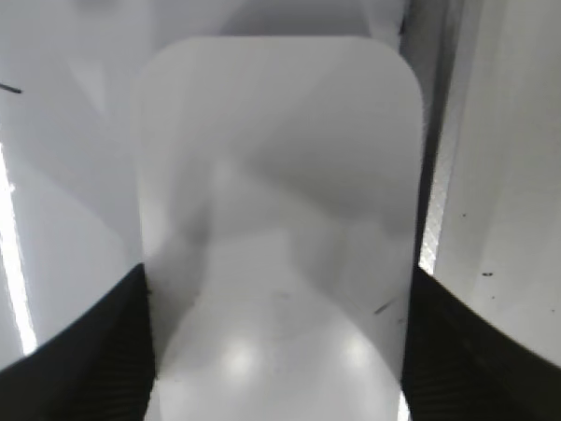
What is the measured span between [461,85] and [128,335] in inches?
4.01

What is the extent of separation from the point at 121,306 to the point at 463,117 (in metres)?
0.10

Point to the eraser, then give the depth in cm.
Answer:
(280, 175), 9.7 cm

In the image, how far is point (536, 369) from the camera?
73 millimetres

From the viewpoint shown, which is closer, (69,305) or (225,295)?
(225,295)

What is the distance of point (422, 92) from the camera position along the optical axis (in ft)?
0.40

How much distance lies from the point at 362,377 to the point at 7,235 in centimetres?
11.2

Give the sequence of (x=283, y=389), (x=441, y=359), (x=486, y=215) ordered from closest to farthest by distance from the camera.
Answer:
1. (x=441, y=359)
2. (x=283, y=389)
3. (x=486, y=215)

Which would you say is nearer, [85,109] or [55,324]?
[85,109]

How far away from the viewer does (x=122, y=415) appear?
90 mm

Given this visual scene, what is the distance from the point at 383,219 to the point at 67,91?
3.51 inches

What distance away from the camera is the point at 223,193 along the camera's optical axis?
0.10 metres

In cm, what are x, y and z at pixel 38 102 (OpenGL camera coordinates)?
(-6.5, 2.9, -12.4)

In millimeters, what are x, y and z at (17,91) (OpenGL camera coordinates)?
(-70, 32, -123)

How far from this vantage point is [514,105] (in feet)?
0.41

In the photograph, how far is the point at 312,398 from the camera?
4.55 inches

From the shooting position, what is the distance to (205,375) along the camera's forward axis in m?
0.11

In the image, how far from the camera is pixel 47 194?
0.14m
